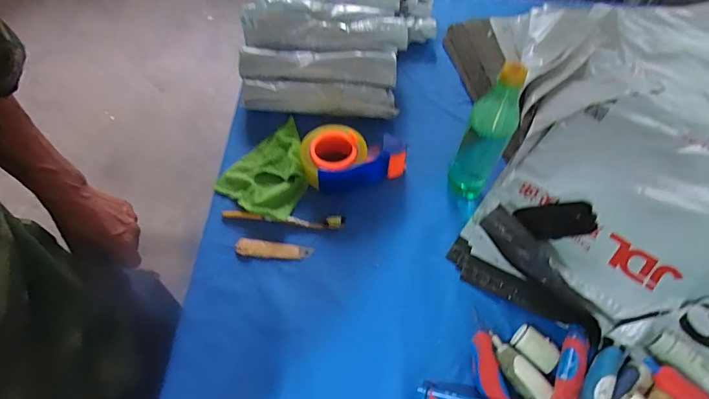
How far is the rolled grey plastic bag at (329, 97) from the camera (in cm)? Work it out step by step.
Opposite edges: (240, 93), (394, 103)
Physical size across the view: about 27.7 cm
Apparent size = sqrt((394 - 240)^2 + (103 - 93)^2) = 154 px
Focal length: about 420 px
Distance from the camera = focal length * physical size / apparent size = 420 * 27.7 / 154 = 75.5 cm
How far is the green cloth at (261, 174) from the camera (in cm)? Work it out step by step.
Opposite edges: (214, 191), (295, 125)
Physical size across the view: about 17.0 cm
Apparent size = sqrt((295 - 214)^2 + (191 - 125)^2) = 104 px
Distance from the camera = focal length * physical size / apparent size = 420 * 17.0 / 104 = 68.7 cm
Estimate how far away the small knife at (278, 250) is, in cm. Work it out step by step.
Opposite edges: (235, 243), (311, 253)
Physical size across the view: about 11.2 cm
Apparent size = sqrt((311 - 235)^2 + (253 - 243)^2) = 77 px
Distance from the camera = focal length * physical size / apparent size = 420 * 11.2 / 77 = 61.1 cm
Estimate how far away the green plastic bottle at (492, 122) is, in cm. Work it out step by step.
Opposite edges: (524, 64), (453, 191)
Physical size across the view: about 20.3 cm
Apparent size = sqrt((524 - 453)^2 + (191 - 64)^2) = 145 px
Distance from the camera = focal length * physical size / apparent size = 420 * 20.3 / 145 = 58.8 cm
